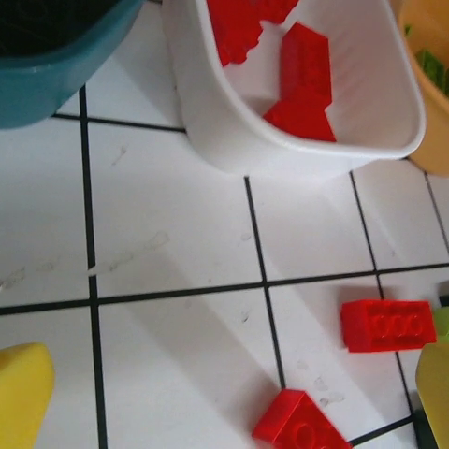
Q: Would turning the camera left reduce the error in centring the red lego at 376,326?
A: No
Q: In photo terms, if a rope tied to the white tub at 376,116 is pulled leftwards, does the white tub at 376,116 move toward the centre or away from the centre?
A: Toward the centre
